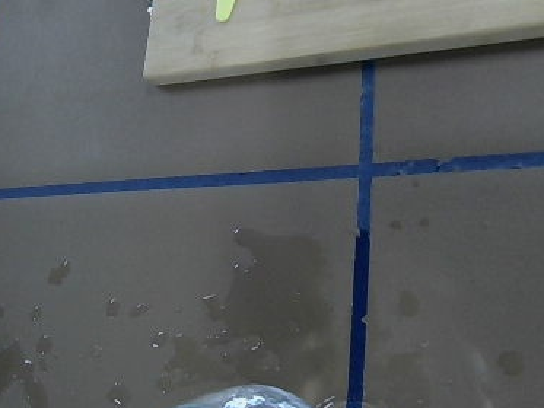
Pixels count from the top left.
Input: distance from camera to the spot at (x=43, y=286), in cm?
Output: About 56.6 cm.
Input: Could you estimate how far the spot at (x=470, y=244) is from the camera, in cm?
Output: Around 42.6 cm.
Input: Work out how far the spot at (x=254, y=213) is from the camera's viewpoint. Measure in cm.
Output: Its depth is about 49.8 cm.
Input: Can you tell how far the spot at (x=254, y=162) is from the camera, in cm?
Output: I'd estimate 50.9 cm.
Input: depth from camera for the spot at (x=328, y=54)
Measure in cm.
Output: I'd estimate 48.9 cm.
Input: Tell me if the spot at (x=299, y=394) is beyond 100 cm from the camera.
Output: no
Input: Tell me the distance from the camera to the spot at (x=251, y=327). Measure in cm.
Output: Roughly 47.5 cm.
